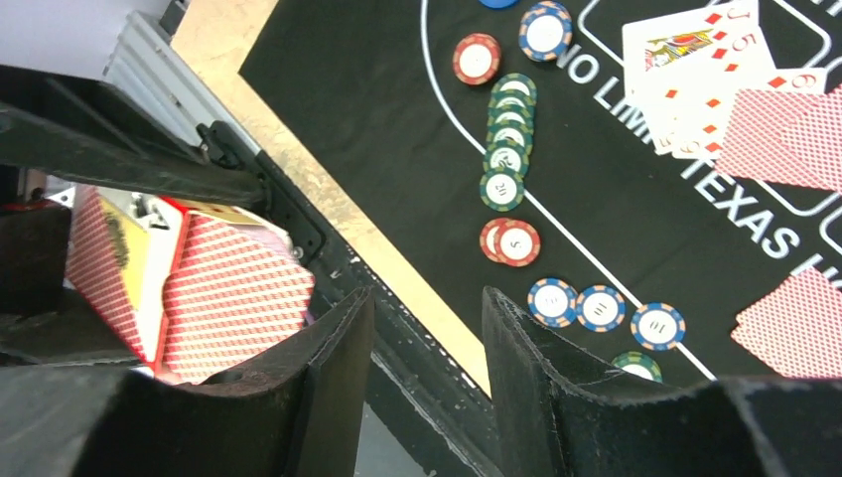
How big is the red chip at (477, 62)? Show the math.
True size: about 4.3 cm
Edge pixels: (477, 33), (477, 84)
Apparent size = 84 - 33 = 51 px
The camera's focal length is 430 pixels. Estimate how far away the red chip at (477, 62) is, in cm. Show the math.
Depth = focal length * true size / apparent size = 430 * 4.3 / 51 = 36.3 cm
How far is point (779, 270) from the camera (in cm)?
31.6
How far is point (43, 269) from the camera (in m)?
0.174
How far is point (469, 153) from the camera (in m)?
0.397
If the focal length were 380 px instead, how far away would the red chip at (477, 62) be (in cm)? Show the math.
Depth = focal length * true size / apparent size = 380 * 4.3 / 51 = 32.0 cm
